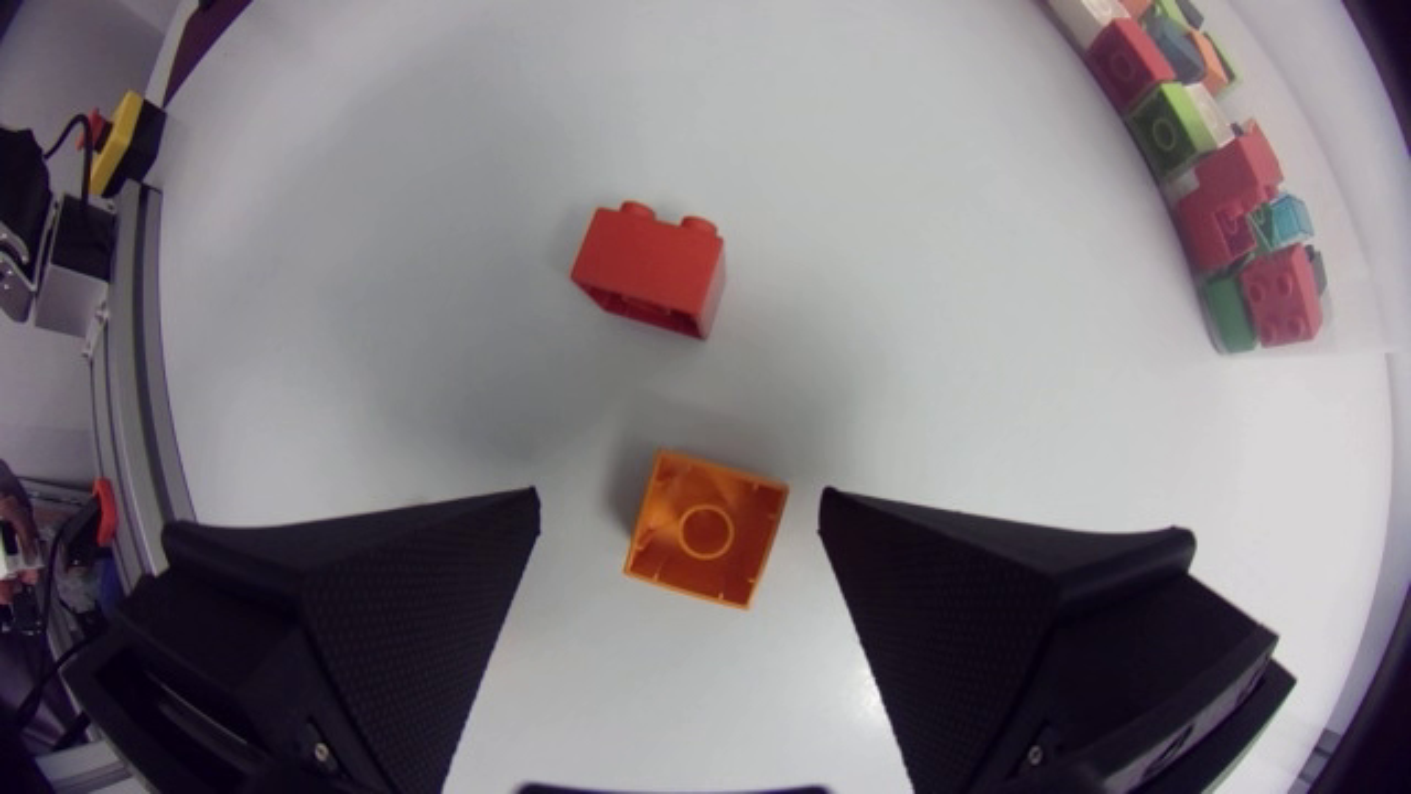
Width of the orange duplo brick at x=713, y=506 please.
32 millimeters.
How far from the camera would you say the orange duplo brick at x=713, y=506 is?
114 millimeters.
